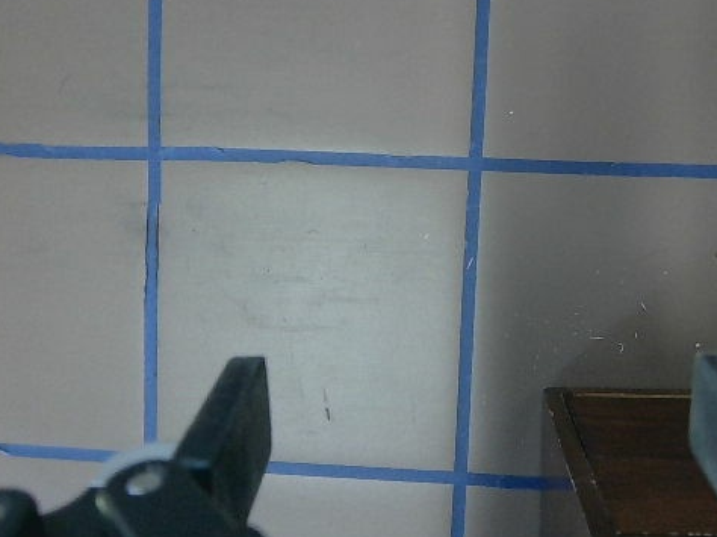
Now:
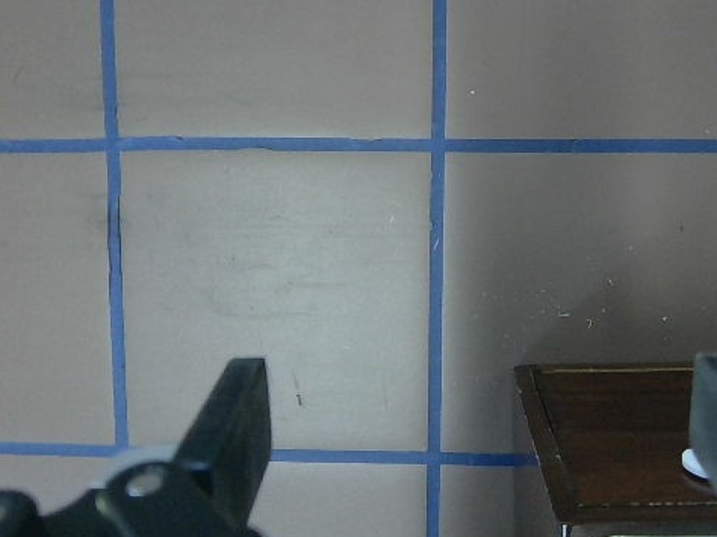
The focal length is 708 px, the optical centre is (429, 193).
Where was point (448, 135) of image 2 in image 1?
[486, 154]
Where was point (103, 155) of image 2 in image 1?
[144, 163]
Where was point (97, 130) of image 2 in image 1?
[139, 139]
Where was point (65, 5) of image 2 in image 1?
[114, 15]
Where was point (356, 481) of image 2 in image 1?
[381, 498]
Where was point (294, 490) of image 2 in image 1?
[318, 505]
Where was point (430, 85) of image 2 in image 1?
[469, 104]
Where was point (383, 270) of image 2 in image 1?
[416, 286]
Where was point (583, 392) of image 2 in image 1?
[615, 417]
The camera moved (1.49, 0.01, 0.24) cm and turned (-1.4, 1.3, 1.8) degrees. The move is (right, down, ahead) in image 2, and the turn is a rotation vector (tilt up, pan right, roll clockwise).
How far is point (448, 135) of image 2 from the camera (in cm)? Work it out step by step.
Match in image 1: (486, 154)
Lens distortion: small
Without the rotation = (486, 154) rotated by (1.4, -1.3, -1.8) degrees = (468, 135)
Shift in x = 468 - 448 = 20 px
Pixels from centre = 468 - 429 = 39 px
Depth = (focal length * move right - pixels from centre * move ahead) / shift = (708 * 1.49 - 39 * 0.24) / 20 = (1054.92 - 9.36) / 20 = 1045.56 / 20 = 52.3 cm
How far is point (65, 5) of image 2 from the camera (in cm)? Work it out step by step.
Match in image 1: (114, 15)
Lens distortion: small
Without the rotation = (114, 15) rotated by (1.4, -1.3, -1.8) degrees = (87, 5)
Shift in x = 87 - 65 = 22 px
Pixels from centre = 87 - 429 = -342 px
Depth = (focal length * move right - pixels from centre * move ahead) / shift = (708 * 1.49 - (-342) * 0.24) / 22 = (1054.92 - (-82.08)) / 22 = 1137 / 22 = 51.7 cm
